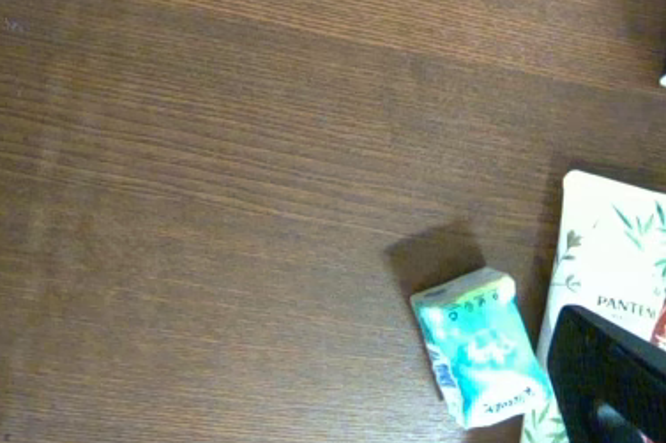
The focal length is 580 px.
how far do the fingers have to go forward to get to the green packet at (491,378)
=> Around 14 cm
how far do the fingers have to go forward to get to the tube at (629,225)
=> Around 19 cm
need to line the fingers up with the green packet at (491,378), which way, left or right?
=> Right
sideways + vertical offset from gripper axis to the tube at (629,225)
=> Right: 20 cm, down: 11 cm
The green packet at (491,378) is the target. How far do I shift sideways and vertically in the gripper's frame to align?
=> Right: 11 cm, down: 17 cm
